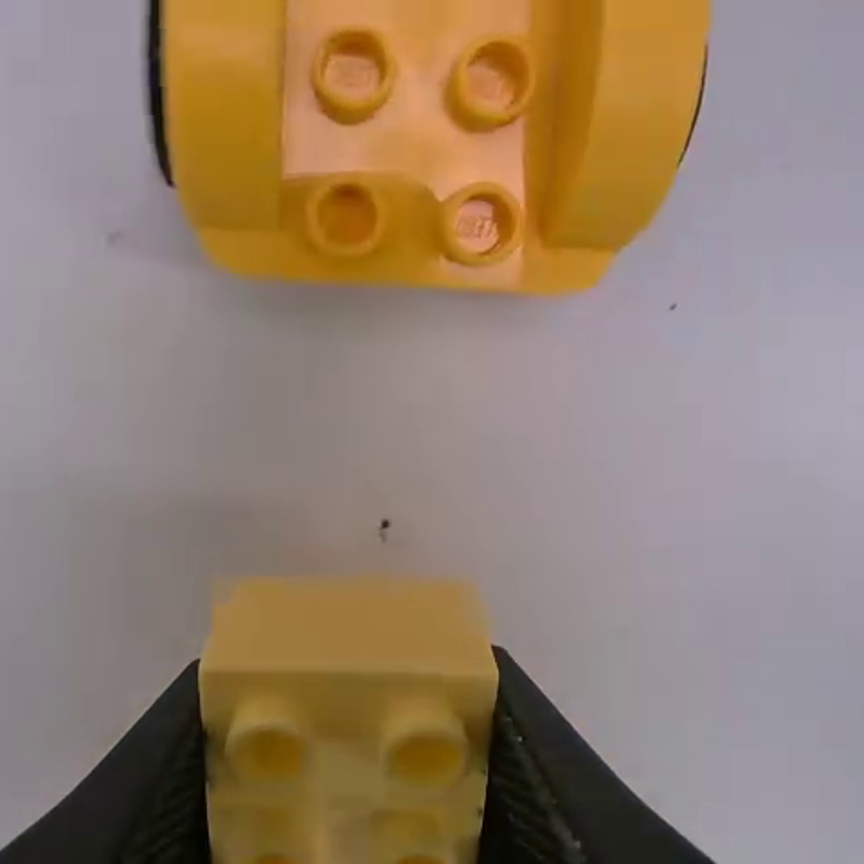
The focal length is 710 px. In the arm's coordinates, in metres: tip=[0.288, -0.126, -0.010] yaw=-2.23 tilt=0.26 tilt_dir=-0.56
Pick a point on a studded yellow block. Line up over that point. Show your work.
Studded yellow block: at (346, 728)
Where the gripper would land: (346, 693)
Offset right in the picture ≈ 0.002 m
Offset up in the picture ≈ 0.006 m, ignoring height (the point only appears below the landing spot because of the viewpoint)
Picture right, in the arm's axes = (cos(yaw), sin(yaw)) = (cos(-2.23), sin(-2.23)) = (-0.612, -0.790)
Picture up, in the arm's axes = (-sin(yaw), cos(yaw)) = (0.790, -0.612)
Move = offset right × picture right + offset up × picture up = 0.002 × (-0.612, -0.790) + 0.006 × (0.790, -0.612) = (0.004, -0.005) m
New position = tip + move = (0.288, -0.126) + (0.004, -0.005) = (0.292, -0.131) m
Length of the move = √(0.004² + (-0.005)²) = 0.006 m
Lined up already (within 0.02 m)? 0.006 < 0.02, so yes
